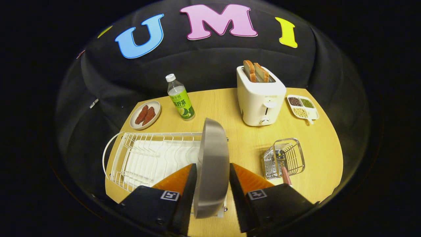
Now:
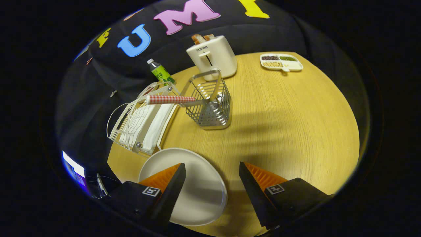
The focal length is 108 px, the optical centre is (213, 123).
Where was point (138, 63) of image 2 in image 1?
[133, 68]
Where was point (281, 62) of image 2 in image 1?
[305, 110]
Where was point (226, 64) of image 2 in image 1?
[276, 114]
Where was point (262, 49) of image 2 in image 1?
hidden
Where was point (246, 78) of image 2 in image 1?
[283, 126]
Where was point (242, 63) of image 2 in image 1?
hidden
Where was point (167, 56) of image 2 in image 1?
[177, 69]
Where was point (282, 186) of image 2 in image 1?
on the gripper
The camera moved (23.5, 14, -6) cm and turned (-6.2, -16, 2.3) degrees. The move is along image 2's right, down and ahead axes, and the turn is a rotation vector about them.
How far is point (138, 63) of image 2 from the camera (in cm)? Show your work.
In image 1: (133, 68)
Lens distortion: too large to triangulate
Depth: about 55.8 cm
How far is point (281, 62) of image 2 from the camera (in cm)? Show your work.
In image 1: (305, 110)
Lens distortion: too large to triangulate
Depth: about 27.2 cm
